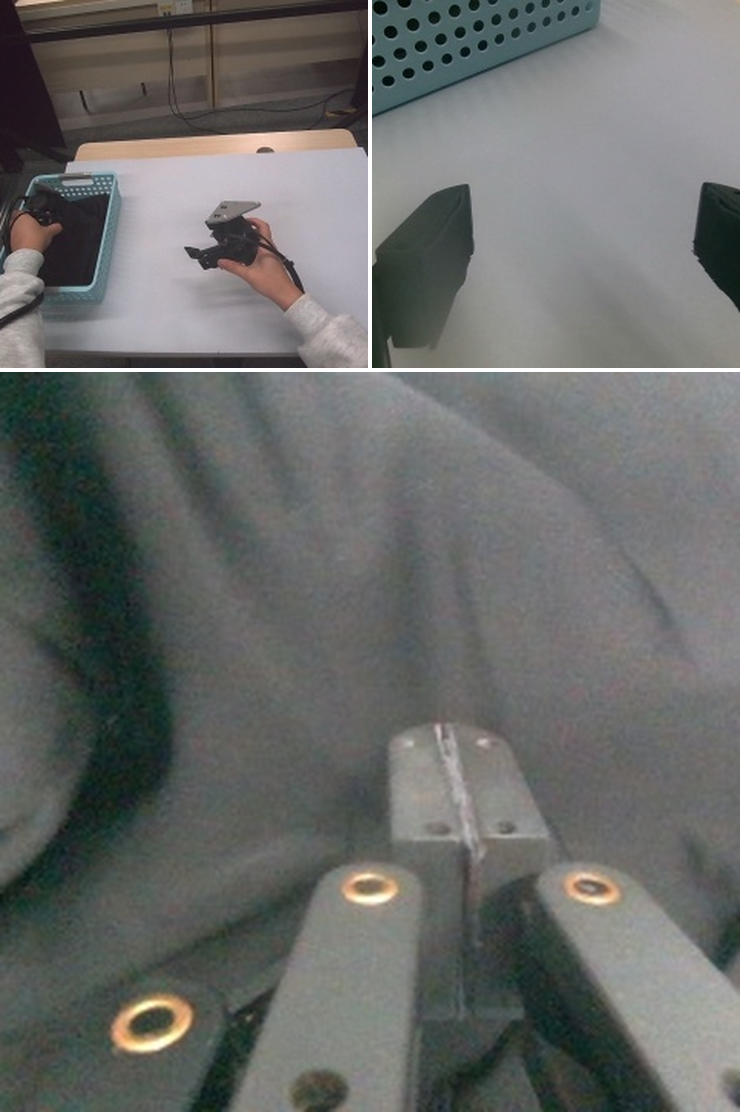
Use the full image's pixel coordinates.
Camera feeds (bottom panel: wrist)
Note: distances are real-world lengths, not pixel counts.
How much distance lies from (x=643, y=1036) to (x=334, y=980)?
26 millimetres

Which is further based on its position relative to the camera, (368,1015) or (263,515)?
(263,515)

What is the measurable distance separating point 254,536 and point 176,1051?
0.119 m

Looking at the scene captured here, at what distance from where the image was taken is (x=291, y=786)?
5.62 inches

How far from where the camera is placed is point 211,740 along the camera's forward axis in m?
0.139

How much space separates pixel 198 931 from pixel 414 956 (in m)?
0.072

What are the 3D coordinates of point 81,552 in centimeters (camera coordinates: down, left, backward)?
(-3.9, 5.9, -13.8)

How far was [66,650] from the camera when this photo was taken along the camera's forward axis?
5.36 inches

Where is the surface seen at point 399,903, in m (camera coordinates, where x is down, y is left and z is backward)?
(0.017, -0.003, -0.071)

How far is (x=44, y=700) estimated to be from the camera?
5.14 inches

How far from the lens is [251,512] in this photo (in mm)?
149

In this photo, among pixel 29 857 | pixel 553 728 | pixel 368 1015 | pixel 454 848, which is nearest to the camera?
pixel 368 1015

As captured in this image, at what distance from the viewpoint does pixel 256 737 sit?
142mm

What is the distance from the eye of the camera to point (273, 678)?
145 mm

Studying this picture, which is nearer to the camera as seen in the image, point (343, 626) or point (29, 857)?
point (29, 857)

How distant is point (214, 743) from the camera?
139mm

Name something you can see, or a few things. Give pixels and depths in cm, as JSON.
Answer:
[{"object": "folded black cloth", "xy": [189, 605], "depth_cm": 14.0}]

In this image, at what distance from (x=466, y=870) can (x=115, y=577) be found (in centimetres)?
9.9
